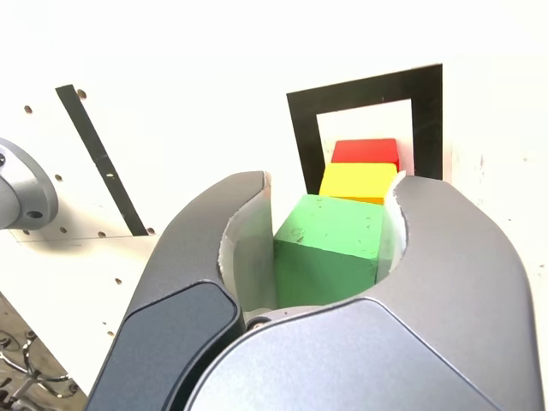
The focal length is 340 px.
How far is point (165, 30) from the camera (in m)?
0.228
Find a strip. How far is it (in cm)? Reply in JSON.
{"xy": [98, 157], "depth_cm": 30.1}
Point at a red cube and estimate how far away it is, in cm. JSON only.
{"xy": [367, 151], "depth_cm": 21.4}
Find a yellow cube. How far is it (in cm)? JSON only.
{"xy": [360, 181], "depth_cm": 18.2}
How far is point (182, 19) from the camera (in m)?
0.221
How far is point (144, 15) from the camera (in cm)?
22.6
